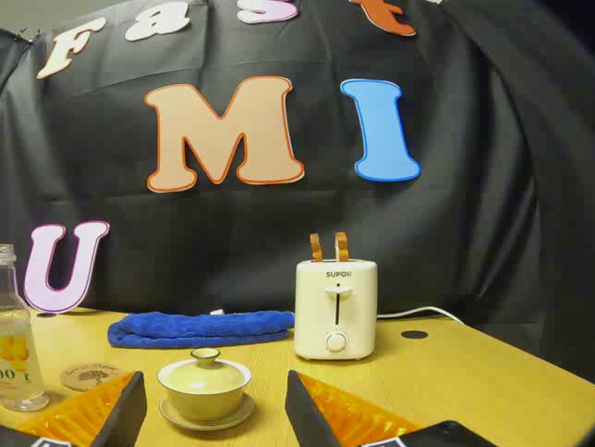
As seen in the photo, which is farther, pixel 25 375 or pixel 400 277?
pixel 400 277

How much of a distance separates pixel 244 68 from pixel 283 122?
0.788 ft

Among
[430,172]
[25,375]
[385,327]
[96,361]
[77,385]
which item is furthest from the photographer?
[430,172]

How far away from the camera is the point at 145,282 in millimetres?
694

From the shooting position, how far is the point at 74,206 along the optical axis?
2.273ft

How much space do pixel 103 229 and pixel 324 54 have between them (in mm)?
857

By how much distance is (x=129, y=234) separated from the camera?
2.265 feet

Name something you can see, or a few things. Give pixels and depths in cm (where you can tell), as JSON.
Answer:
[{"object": "lidded teacup", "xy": [204, 388], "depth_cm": 21.0}, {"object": "table", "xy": [462, 391]}]

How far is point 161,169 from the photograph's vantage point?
2.256 feet

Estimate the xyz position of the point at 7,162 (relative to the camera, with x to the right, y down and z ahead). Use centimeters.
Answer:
(-103.0, -30.5, 68.1)

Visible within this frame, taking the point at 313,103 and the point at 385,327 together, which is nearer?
the point at 385,327

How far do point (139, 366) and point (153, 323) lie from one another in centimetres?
14.6

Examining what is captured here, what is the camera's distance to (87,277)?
635mm

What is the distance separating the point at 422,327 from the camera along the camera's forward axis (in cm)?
58.3

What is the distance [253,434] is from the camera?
208 millimetres

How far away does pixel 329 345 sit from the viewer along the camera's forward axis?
1.335ft

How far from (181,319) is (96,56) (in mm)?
1073

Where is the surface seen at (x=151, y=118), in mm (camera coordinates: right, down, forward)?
(-381, -342, 705)
